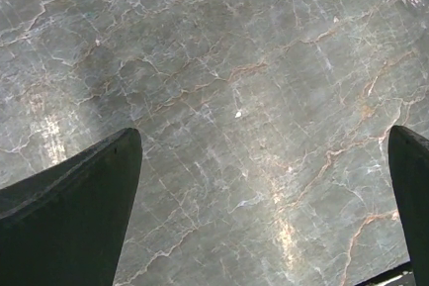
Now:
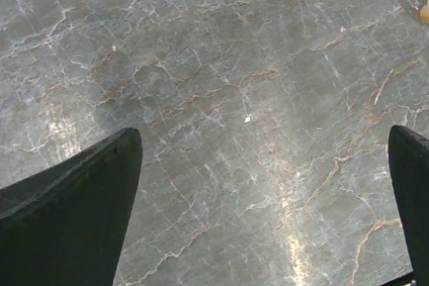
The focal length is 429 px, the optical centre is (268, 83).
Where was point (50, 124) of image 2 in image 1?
[32, 123]
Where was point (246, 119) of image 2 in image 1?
[237, 114]
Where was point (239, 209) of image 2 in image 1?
[230, 206]
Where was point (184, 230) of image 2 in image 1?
[174, 228]
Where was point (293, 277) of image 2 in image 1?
[285, 272]
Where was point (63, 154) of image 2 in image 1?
[46, 155]
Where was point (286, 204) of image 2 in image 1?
[278, 200]
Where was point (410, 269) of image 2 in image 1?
[403, 261]
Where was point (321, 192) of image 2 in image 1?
[314, 187]
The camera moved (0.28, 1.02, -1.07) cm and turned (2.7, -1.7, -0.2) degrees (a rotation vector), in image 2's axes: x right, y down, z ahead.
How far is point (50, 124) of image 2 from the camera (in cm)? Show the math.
In image 1: (32, 123)
Lens distortion: small
Without the rotation = (32, 123) rotated by (-2.7, 1.7, 0.2) degrees = (47, 142)
Shift in y = 142 - 124 = 18 px
Pixels from centre = 142 - 83 = 59 px
Depth = (focal length * move down - pixels from centre * move ahead) / shift = (429 * 1.02 - 59 * (-1.07)) / 18 = (437.58 - (-63.13)) / 18 = 500.71 / 18 = 27.8 cm
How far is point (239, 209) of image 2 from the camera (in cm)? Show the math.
In image 1: (230, 206)
Lens distortion: small
Without the rotation = (230, 206) rotated by (-2.7, 1.7, 0.2) degrees = (242, 228)
Shift in y = 228 - 209 = 19 px
Pixels from centre = 228 - 83 = 145 px
Depth = (focal length * move down - pixels from centre * move ahead) / shift = (429 * 1.02 - 145 * (-1.07)) / 19 = (437.58 - (-155.15)) / 19 = 592.73 / 19 = 31.2 cm
